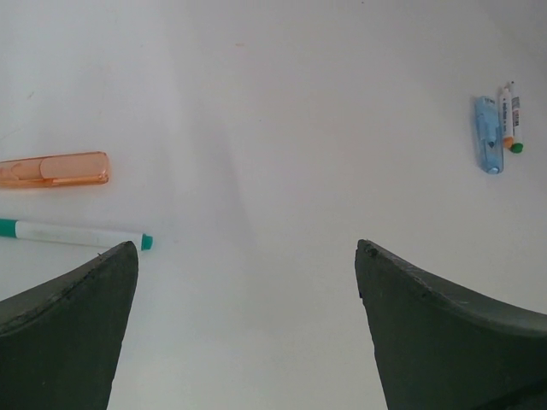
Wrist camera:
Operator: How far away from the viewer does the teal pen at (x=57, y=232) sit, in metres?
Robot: 0.253
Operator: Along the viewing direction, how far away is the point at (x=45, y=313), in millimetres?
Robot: 79
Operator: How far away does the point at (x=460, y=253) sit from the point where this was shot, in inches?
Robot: 13.3
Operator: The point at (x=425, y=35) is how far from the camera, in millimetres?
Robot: 520
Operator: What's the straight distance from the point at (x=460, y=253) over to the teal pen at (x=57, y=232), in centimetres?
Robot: 33.2
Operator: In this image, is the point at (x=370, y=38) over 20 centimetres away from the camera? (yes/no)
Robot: Yes.
